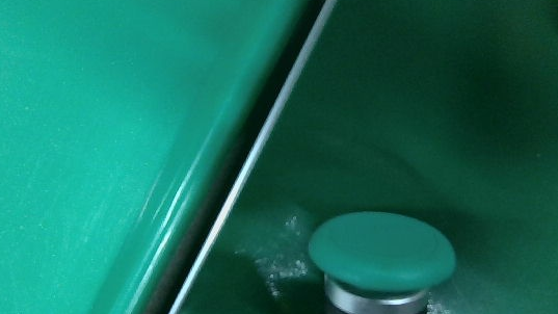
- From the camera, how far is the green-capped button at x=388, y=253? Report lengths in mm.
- approximately 134 millimetres
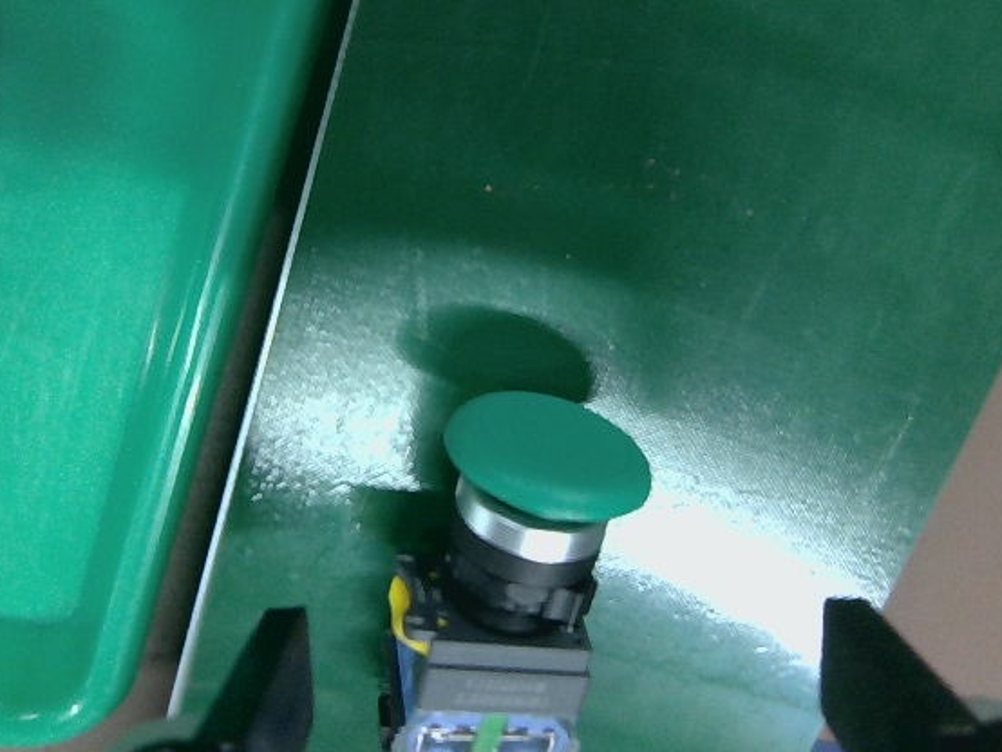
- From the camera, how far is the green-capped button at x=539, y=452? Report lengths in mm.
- approximately 153 millimetres
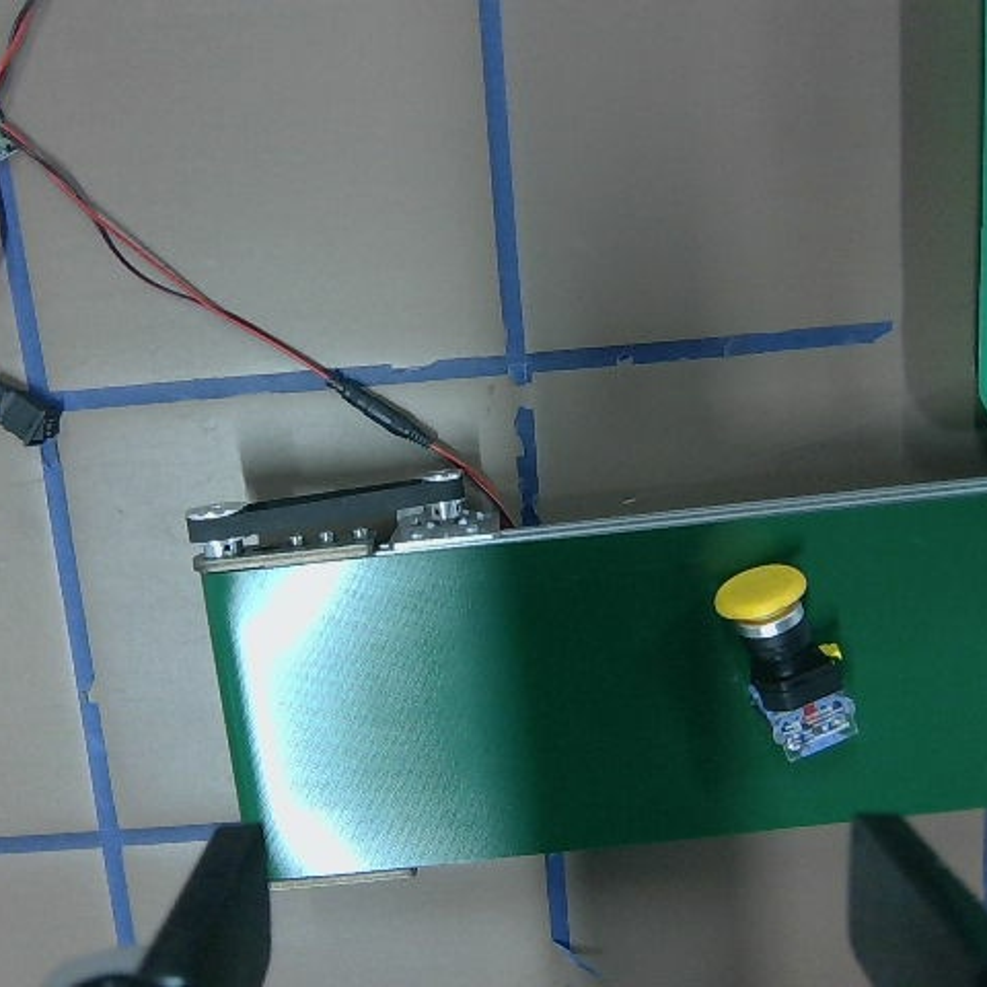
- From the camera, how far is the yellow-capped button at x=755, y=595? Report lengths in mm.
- approximately 409 millimetres
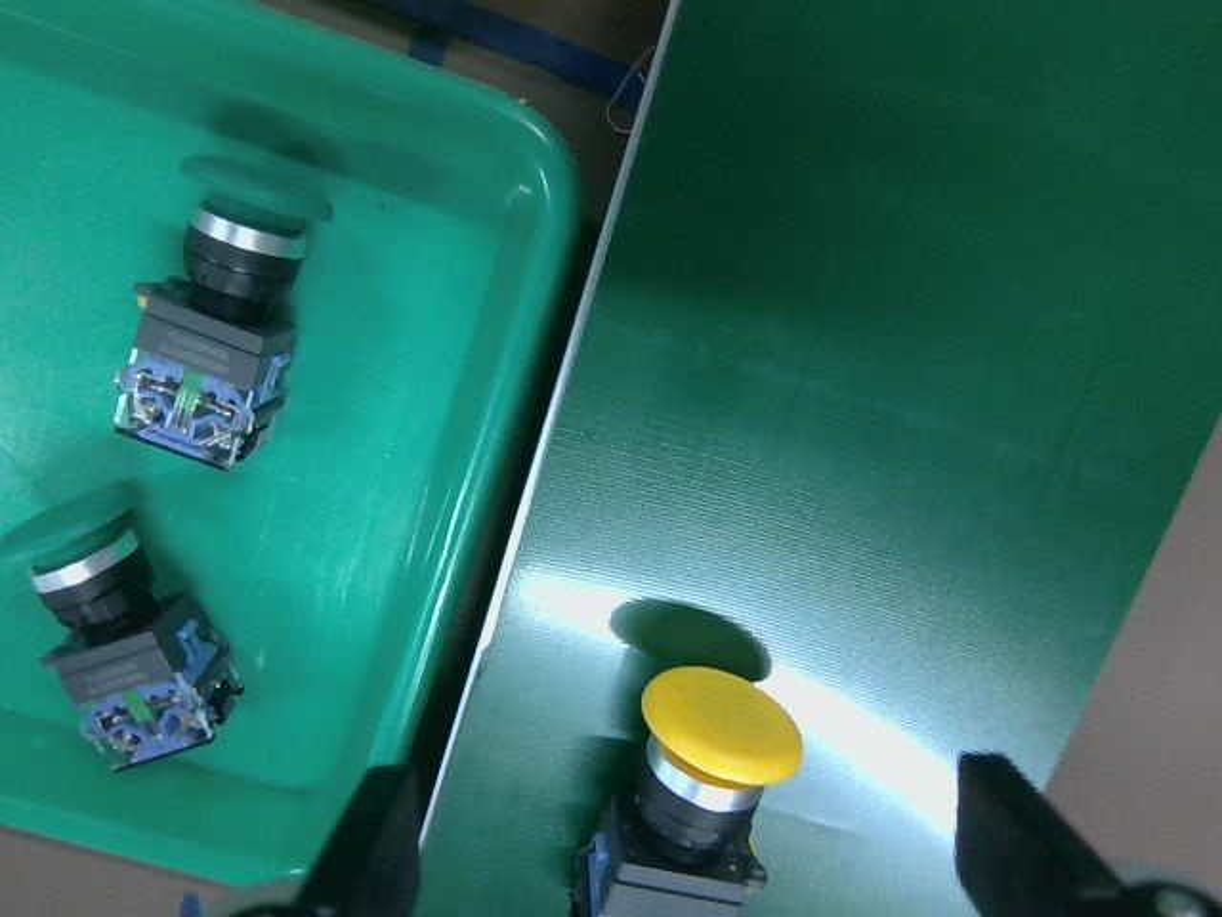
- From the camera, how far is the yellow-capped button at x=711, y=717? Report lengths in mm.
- approximately 206 millimetres
